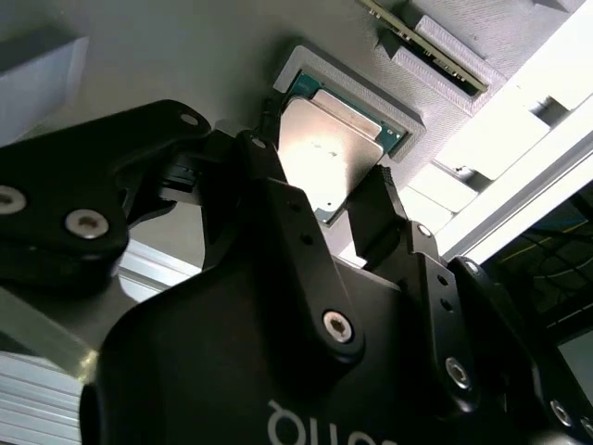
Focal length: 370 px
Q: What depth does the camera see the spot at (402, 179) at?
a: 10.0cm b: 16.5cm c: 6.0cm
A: b
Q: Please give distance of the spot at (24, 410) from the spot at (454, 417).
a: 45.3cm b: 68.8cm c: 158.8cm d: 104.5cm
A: a
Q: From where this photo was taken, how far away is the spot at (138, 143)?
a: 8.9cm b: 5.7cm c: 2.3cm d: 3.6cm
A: a
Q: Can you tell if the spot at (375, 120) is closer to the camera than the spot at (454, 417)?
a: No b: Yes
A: a
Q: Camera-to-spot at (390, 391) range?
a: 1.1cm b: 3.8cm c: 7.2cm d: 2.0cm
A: c
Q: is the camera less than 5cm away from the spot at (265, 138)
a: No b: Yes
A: a
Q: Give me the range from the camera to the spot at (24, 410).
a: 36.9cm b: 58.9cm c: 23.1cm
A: a
